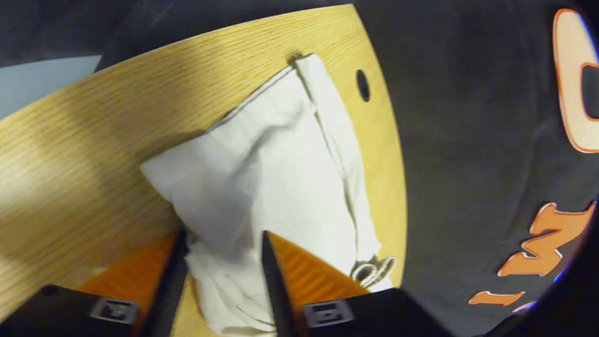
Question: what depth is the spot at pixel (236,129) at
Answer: I'd estimate 165 millimetres.

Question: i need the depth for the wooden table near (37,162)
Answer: About 71 millimetres.

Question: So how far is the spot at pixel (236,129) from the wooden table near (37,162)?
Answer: 126 millimetres or so.

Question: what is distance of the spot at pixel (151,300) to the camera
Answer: Looks like 67 millimetres.

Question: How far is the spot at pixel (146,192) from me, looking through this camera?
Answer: Depth: 121 millimetres.

